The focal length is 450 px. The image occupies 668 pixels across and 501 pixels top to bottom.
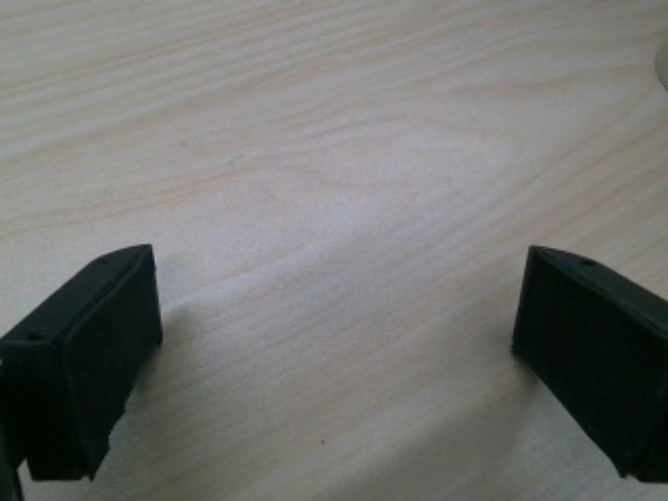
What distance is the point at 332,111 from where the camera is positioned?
16.4 centimetres

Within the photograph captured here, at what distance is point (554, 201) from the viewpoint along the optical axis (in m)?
0.157

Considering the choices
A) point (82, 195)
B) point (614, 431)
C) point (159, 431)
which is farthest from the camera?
point (82, 195)

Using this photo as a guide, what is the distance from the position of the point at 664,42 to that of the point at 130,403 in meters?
0.247

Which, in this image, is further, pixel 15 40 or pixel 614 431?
pixel 15 40

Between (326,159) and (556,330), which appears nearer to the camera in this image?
(556,330)

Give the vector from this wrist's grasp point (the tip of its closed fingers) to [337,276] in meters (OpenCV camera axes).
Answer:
(0.000, 0.000, 0.021)

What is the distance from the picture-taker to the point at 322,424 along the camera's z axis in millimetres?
116

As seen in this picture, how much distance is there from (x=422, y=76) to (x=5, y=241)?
0.506 ft

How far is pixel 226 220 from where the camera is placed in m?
0.139

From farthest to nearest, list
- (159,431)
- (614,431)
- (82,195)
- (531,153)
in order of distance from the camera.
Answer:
1. (531,153)
2. (82,195)
3. (159,431)
4. (614,431)

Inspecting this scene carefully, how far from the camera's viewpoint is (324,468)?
11.1cm

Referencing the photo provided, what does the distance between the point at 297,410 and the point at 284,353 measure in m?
0.015

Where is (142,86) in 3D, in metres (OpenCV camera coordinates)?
(-0.069, -0.059, 0.159)

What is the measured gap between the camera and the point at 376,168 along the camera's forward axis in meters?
0.154

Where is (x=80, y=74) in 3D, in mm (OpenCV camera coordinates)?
(-93, -65, 159)

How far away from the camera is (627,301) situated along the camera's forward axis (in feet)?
0.262

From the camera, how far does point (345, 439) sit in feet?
0.377

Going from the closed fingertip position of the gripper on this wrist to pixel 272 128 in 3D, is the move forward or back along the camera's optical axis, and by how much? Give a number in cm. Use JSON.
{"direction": "forward", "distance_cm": 4.3}

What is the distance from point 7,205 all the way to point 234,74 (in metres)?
0.089

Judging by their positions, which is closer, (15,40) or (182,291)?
(182,291)

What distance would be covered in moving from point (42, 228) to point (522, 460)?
0.485 feet

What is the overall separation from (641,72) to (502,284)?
123mm

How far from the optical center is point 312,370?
0.398ft

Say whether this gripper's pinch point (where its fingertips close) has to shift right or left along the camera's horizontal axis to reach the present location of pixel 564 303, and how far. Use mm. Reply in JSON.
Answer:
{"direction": "right", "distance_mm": 44}

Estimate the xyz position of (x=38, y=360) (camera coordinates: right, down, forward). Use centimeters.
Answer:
(-3.9, 1.5, 5.7)

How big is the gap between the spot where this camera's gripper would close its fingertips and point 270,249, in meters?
0.031
